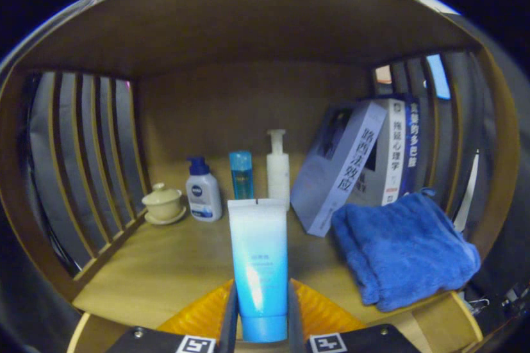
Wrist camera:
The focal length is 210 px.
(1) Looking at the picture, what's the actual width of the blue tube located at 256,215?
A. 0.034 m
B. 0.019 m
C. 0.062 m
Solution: A
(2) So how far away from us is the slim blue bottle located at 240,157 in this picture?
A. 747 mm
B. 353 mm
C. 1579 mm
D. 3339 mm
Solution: B
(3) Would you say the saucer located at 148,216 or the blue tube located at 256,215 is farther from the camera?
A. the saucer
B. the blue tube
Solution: A
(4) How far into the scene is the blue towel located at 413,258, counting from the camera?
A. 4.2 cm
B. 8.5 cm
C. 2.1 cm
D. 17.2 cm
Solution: D
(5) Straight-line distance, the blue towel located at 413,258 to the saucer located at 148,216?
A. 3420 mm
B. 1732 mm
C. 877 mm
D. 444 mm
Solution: D
